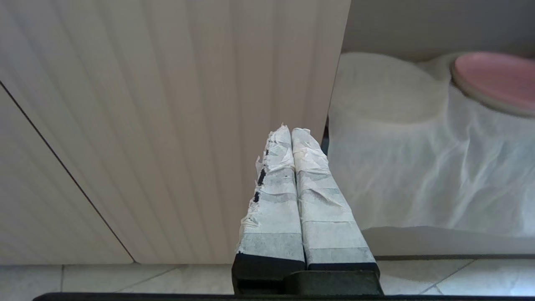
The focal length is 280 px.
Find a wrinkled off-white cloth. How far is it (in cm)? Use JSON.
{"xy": [431, 155], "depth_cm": 46.3}
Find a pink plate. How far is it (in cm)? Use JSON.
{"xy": [498, 74], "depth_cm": 56.2}
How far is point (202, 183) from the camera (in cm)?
47.2
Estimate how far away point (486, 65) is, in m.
0.576
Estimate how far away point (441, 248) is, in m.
0.729
